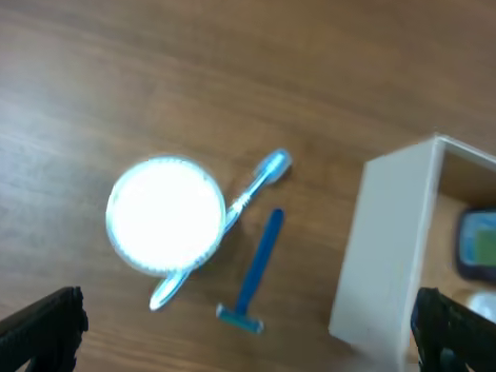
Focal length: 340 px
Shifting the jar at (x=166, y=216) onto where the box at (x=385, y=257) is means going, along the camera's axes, 17.1 cm to the right, 4.0 cm down and 5.2 cm forward.
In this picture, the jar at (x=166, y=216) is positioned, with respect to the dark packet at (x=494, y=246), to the left.
